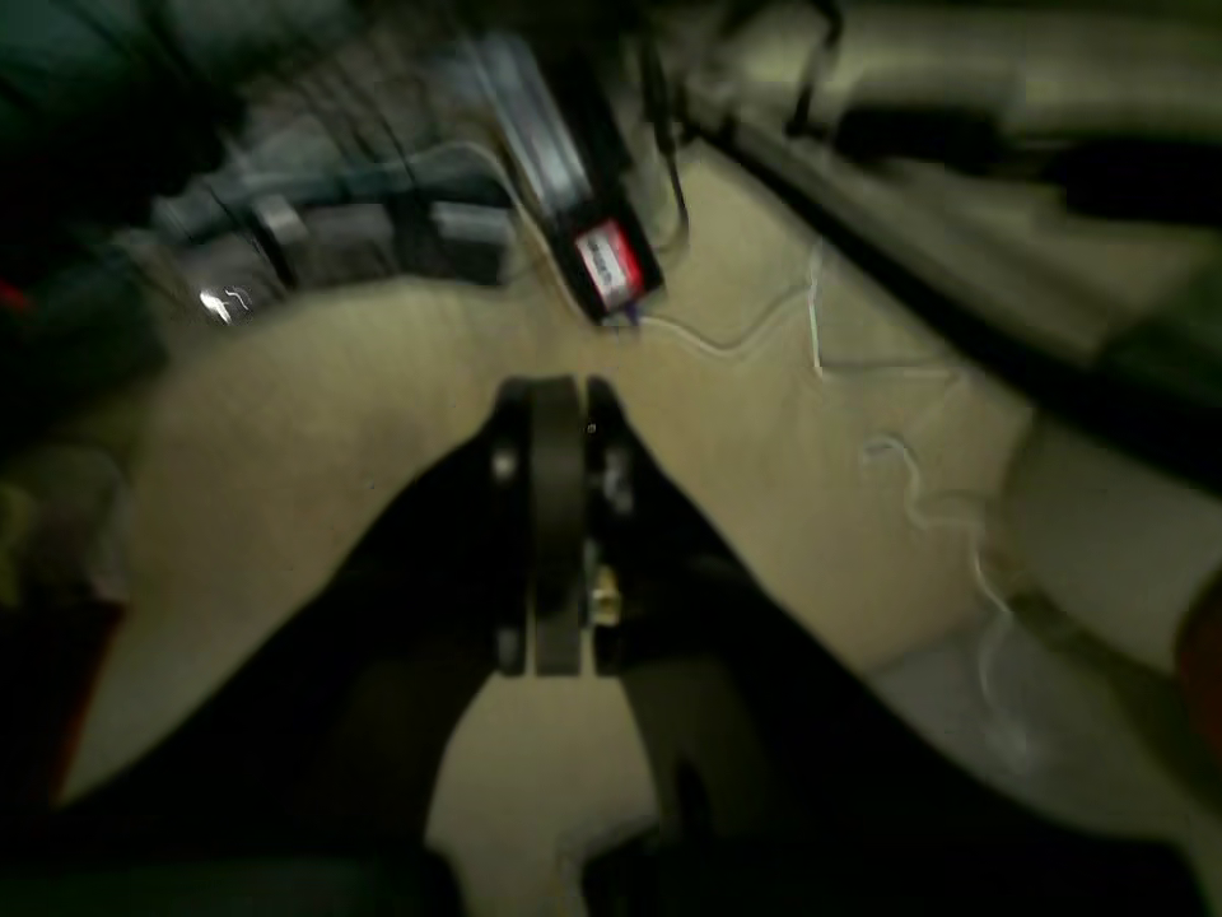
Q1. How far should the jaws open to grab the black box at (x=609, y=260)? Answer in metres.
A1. Something like 0.108 m.

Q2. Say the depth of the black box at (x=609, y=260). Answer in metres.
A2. 0.791 m.

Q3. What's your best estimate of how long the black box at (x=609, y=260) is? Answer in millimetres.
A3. 287 mm or so.

